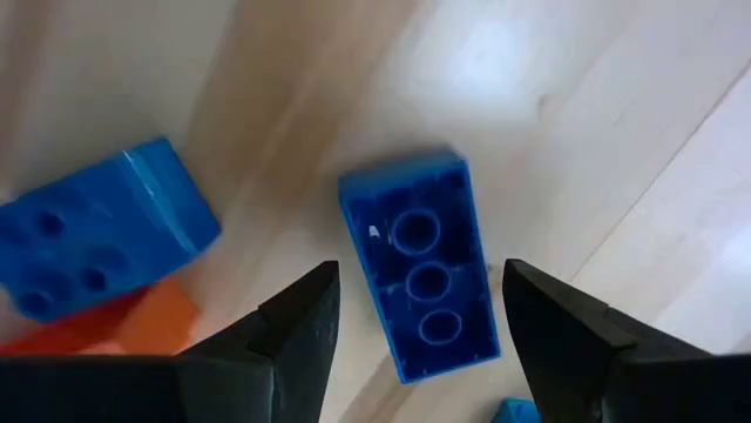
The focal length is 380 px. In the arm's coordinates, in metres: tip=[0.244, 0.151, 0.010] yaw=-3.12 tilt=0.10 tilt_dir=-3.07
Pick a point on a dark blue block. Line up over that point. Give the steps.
Dark blue block: pixel (102, 230)
Spot straight below the gripper: (418, 278)
Offset right in the image ≈ -0.079 m
Offset up in the image ≈ 0.019 m
Image right, in the arm's axes = (cos(yaw), sin(yaw)) = (cos(-3.12), sin(-3.12)) = (-1.000, -0.022)
Image up, in the arm's axes = (-sin(yaw), cos(yaw)) = (0.022, -1.000)
Move = offset right × image right + offset up × image up = -0.079 × (-1.000, -0.022) + 0.019 × (0.022, -1.000) = (0.079, -0.017) m
Goal = tip + move = (0.244, 0.151) + (0.079, -0.017) = (0.323, 0.134) m
Length of the move = √(0.079² + (-0.017)²) = 0.081 m
Lined up already (within 0.02 m)? 0.081 ≥ 0.02, so no
